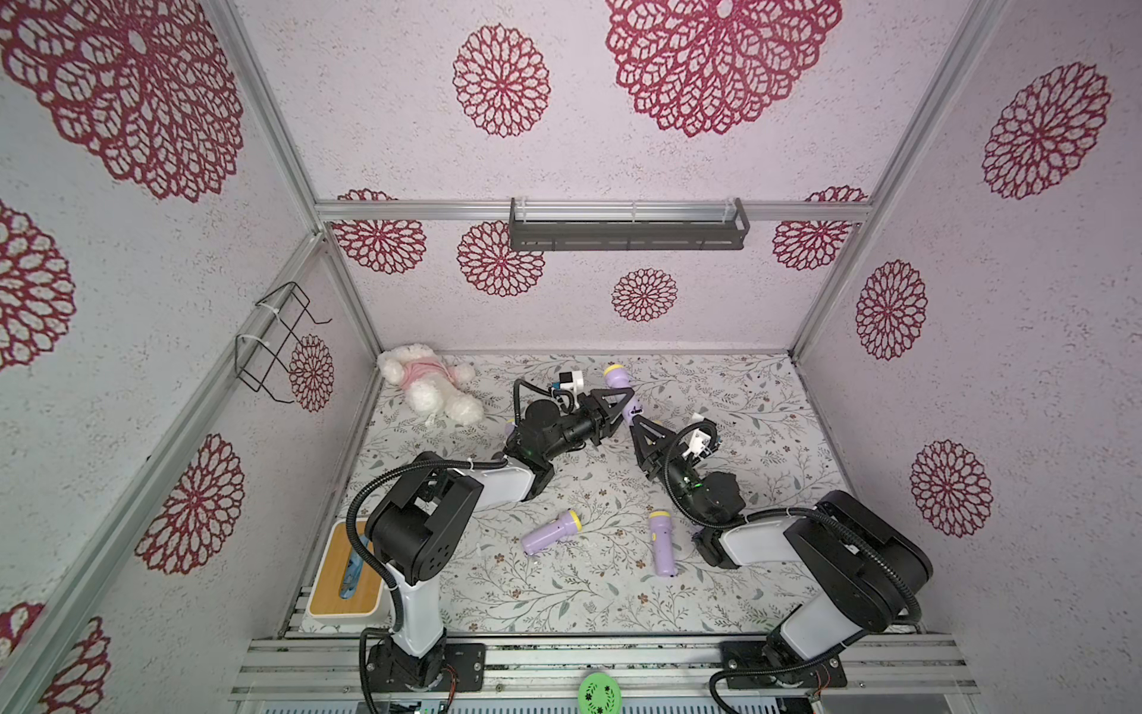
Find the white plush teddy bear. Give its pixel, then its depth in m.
(431, 386), 0.932 m
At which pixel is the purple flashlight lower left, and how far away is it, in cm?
(569, 522), 88.6 cm
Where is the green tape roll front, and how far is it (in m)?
(598, 692), 0.692 m
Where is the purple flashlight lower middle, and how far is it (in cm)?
(660, 522), 88.9 cm
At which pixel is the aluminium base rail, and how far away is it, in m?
(304, 666), 0.772 m
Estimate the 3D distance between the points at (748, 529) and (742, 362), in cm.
69.3
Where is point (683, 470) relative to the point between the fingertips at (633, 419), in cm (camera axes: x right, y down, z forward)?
7.6, 8.2, -6.0
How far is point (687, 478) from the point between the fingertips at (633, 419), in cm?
14.1
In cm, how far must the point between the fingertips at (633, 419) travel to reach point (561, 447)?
14.1
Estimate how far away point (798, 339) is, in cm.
123.1
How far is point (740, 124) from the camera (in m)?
0.831
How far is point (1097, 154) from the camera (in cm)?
57.2
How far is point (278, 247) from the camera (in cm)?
85.4
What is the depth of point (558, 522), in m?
0.893
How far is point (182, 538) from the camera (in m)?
0.644
